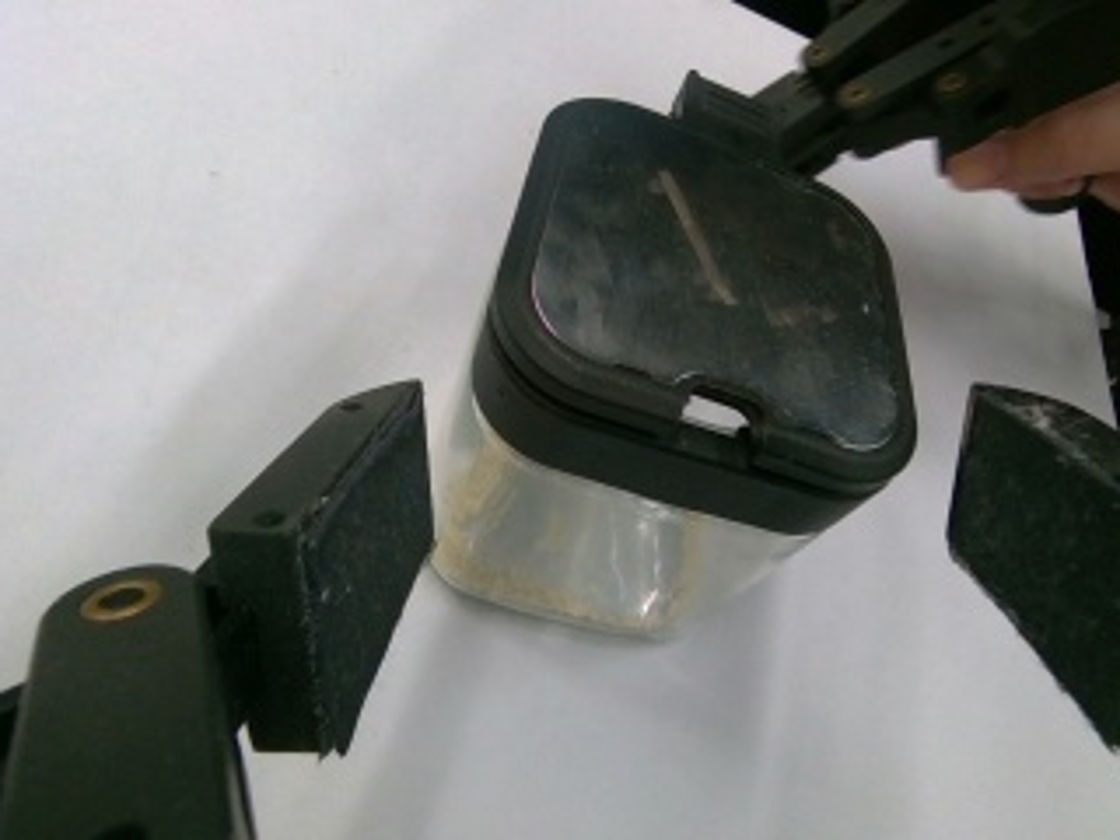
narrower than 50 mm, the black lid? -> No
